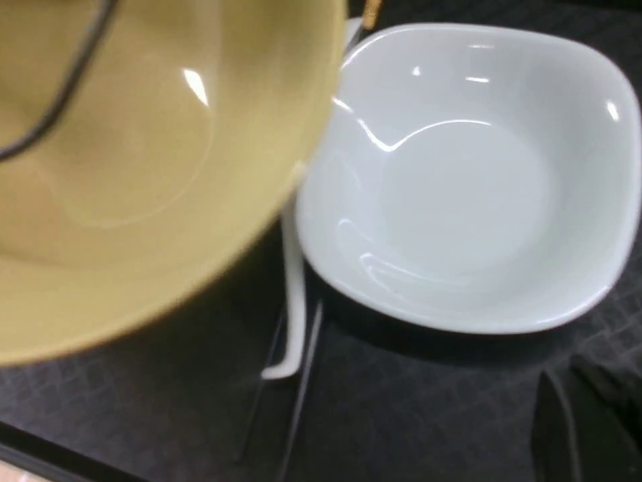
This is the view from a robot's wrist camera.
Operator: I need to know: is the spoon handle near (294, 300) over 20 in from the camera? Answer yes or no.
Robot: no
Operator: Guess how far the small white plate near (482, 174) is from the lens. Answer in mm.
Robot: Roughly 267 mm from the viewpoint.
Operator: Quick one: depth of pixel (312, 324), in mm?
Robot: I'd say 266 mm.
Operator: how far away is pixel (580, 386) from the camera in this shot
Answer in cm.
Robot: 9.6 cm from the camera.
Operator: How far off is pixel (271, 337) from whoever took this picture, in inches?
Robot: It's 10.6 in away.
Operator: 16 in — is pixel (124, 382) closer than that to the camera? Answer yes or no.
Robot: yes
